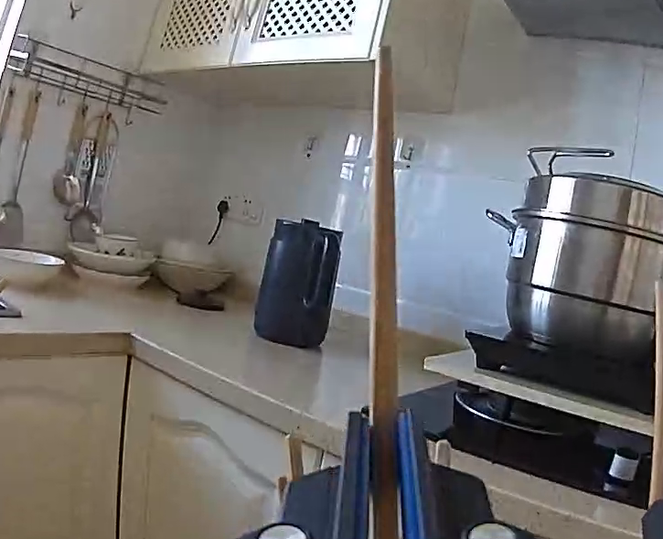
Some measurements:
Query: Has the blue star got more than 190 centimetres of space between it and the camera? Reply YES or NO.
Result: I don't see a blue star.
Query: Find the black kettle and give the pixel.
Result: (296,284)
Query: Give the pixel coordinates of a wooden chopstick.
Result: (383,242)
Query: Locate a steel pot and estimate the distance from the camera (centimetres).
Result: (603,261), 67 centimetres
